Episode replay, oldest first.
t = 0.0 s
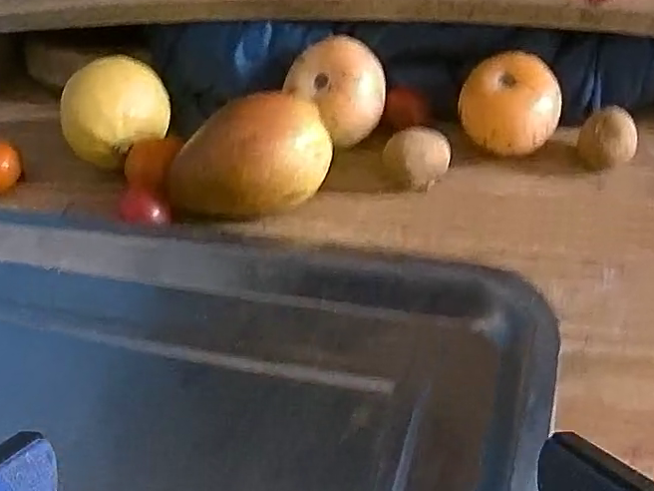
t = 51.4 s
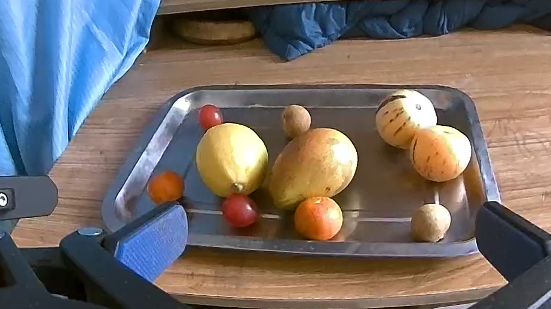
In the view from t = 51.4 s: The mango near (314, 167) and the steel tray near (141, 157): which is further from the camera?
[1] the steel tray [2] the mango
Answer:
1
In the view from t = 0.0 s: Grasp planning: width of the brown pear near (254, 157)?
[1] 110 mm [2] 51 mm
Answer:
2
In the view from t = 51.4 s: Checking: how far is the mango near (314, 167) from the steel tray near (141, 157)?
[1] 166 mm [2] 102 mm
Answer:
1
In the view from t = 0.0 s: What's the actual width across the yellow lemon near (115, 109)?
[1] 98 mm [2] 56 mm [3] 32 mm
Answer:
2
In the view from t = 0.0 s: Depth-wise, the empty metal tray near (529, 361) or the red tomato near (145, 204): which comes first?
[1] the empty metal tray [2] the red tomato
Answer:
1
